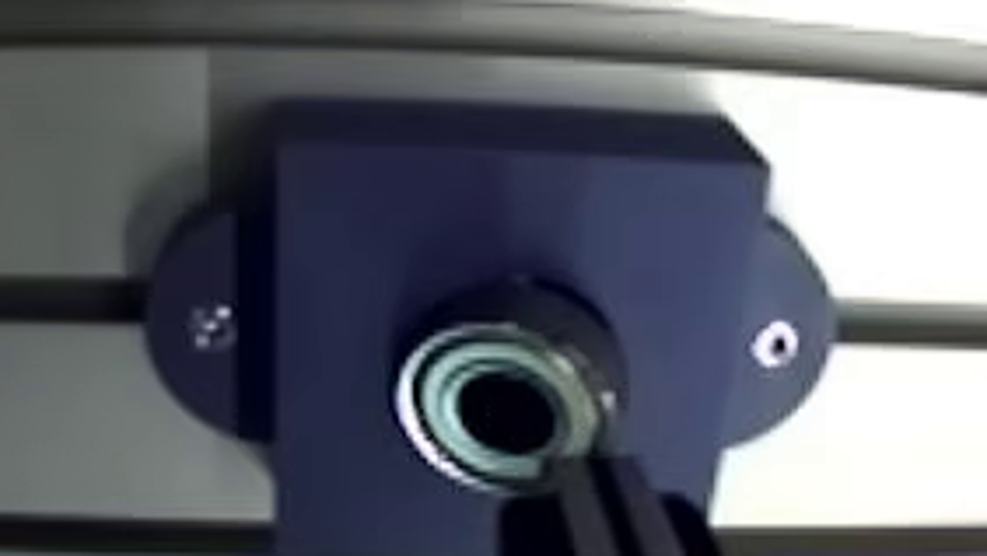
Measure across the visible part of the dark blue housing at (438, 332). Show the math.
Real span ≈ 11.9 cm
Edge pixels: (145, 332), (834, 332)
Span in pixels = 834 - 145 = 689 px
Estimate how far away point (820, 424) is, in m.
0.25
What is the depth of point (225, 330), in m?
0.22
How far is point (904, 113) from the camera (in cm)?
21.6
